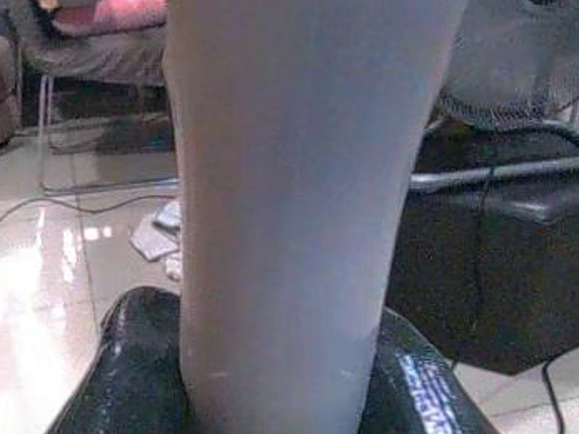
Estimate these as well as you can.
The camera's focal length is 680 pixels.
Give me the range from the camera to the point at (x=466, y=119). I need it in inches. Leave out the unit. 41.2
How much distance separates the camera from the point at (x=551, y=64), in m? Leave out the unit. 1.029
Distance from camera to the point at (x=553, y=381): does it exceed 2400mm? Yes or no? no
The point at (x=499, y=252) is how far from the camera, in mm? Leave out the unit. 1017
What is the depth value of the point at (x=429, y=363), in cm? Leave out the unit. 8.7
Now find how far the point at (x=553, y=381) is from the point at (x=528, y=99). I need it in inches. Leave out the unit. 16.7
